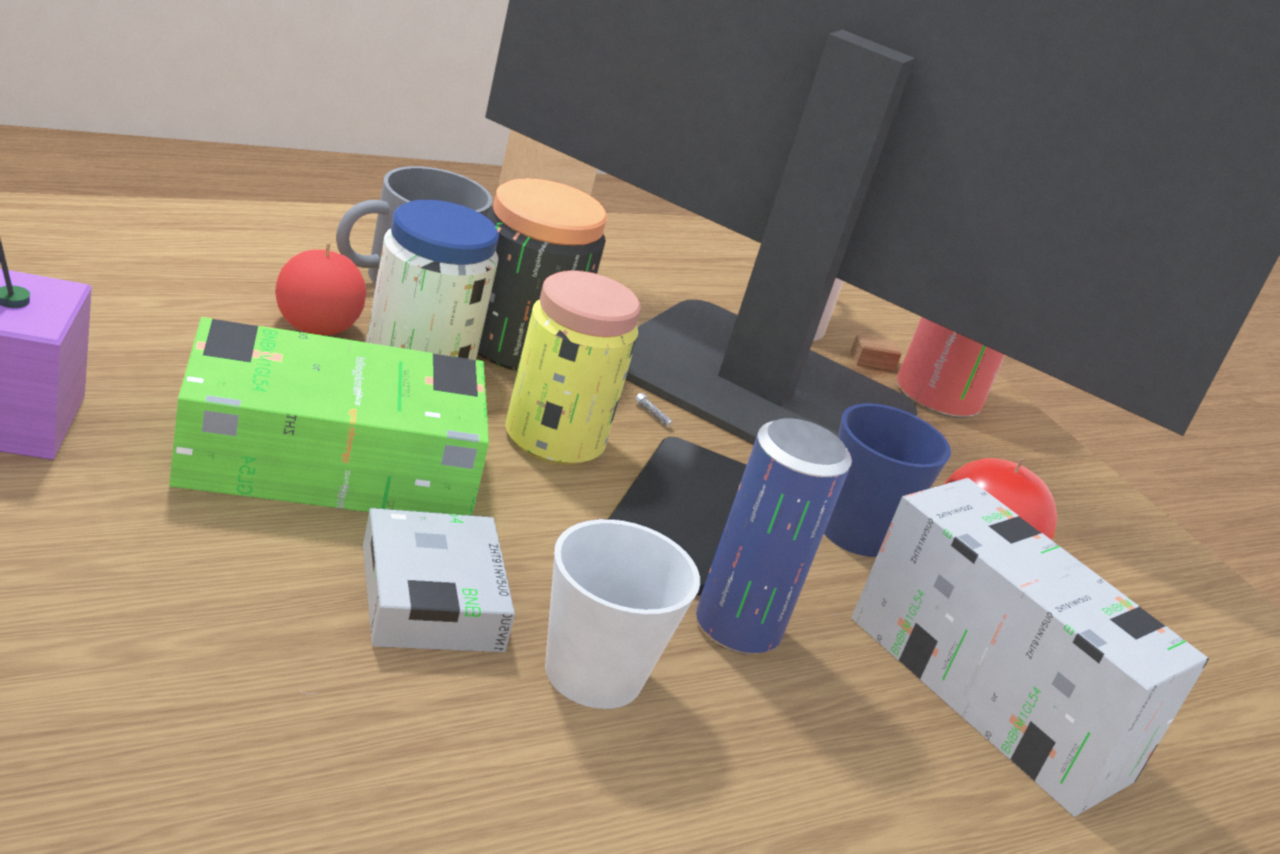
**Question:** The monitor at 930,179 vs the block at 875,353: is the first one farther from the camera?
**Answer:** no

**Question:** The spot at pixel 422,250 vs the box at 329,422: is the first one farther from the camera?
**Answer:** yes

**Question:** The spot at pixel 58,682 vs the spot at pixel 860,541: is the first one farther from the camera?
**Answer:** no

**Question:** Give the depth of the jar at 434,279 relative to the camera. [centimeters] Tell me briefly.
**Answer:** Depth: 92.8 centimeters.

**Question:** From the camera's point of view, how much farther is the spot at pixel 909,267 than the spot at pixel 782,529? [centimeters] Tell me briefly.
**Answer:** The spot at pixel 909,267 is farther by 24.0 centimeters.

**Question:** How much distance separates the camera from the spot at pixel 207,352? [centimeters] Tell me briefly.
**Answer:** It's 82.1 centimeters away.

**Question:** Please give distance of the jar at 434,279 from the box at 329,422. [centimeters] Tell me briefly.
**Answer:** roughly 16.8 centimeters

